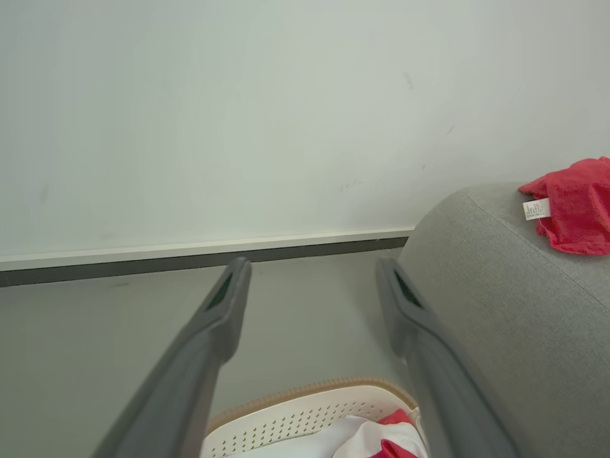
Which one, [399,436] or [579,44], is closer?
[399,436]

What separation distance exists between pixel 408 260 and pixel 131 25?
56.5 centimetres

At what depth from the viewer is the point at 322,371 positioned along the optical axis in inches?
21.62

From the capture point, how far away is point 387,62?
1.854 feet

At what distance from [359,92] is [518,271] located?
40.2cm

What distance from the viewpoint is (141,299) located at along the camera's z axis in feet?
1.965

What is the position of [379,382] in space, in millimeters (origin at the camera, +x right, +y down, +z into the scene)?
(98, 203, 397)

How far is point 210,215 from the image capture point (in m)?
0.633

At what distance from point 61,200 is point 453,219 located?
2.145 feet

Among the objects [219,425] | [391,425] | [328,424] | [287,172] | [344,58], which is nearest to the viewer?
[219,425]

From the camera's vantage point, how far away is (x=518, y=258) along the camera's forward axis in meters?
0.409

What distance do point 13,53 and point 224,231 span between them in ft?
1.373

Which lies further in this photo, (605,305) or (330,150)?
(330,150)

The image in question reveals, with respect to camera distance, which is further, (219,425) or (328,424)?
(328,424)

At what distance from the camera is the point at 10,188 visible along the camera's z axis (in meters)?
0.472

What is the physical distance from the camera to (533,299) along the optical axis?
379mm

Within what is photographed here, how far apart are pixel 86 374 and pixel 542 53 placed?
1.074 meters

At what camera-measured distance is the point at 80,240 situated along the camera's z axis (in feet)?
1.855

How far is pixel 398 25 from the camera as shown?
0.532 m

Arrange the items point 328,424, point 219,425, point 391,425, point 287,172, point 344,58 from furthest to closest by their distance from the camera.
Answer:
point 287,172
point 344,58
point 328,424
point 391,425
point 219,425

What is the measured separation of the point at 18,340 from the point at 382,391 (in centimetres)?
58.8

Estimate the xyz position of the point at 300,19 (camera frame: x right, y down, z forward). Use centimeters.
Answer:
(-0.7, -32.0, 47.8)

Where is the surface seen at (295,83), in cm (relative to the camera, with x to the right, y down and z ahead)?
(-1.7, -24.8, 53.3)
